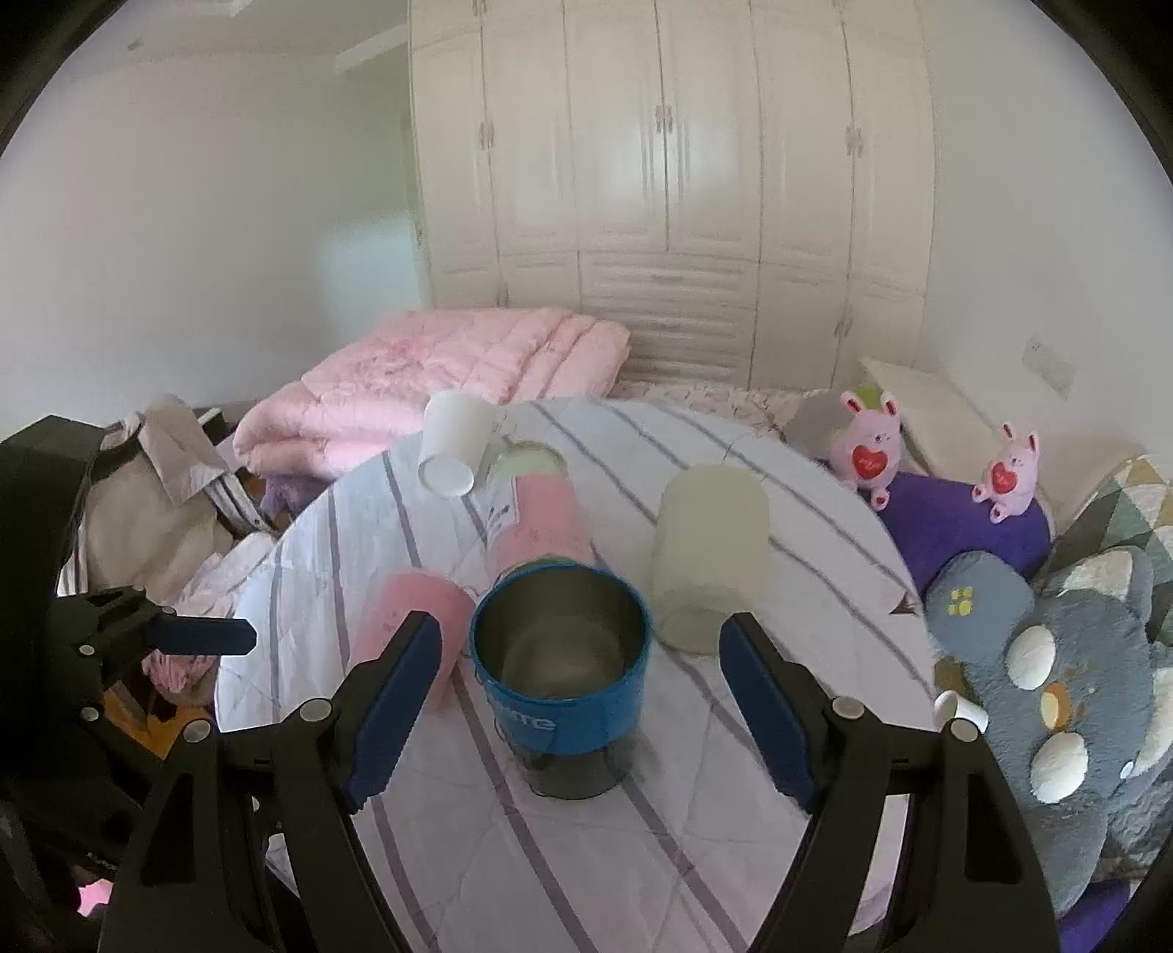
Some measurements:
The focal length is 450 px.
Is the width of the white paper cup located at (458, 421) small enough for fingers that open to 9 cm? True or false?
true
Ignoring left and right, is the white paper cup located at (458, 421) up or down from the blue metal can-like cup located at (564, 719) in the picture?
up
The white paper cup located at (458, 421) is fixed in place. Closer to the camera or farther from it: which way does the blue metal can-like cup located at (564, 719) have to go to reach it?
farther
